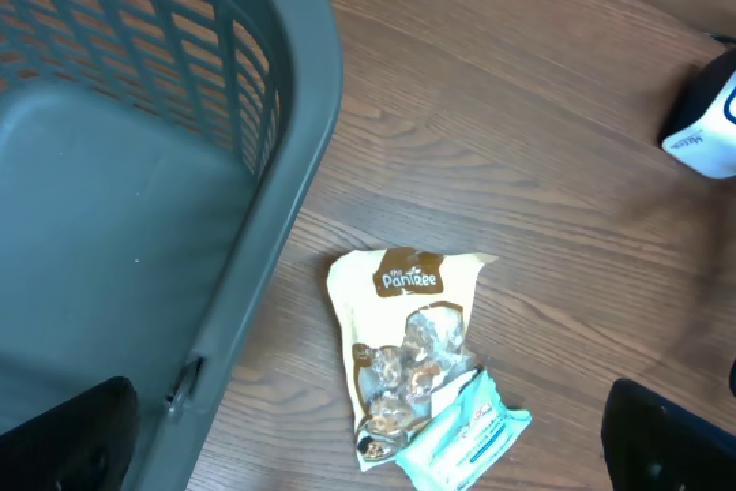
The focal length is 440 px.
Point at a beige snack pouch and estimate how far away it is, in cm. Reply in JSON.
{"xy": [400, 288], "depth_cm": 40.1}
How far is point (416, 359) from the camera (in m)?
0.416
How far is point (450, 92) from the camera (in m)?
0.466
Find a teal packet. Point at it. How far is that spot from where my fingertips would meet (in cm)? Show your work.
Where the fingertips would meet: pixel (360, 404), depth: about 9.5 cm
Teal packet: pixel (469, 435), depth: about 41.2 cm
Ahead = object depth - fingertip depth = 41.2 - 9.5 = 31.7 cm
Right of the fingertips: about 9.9 cm
Down from the fingertips: about 14.2 cm
Distance = sqrt(ahead^2 + right^2 + down^2) = sqrt(31.7^2 + 9.9^2 + 14.2^2) = 36.1 cm
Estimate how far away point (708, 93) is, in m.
0.461
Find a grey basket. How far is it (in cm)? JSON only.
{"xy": [131, 115], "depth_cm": 38.7}
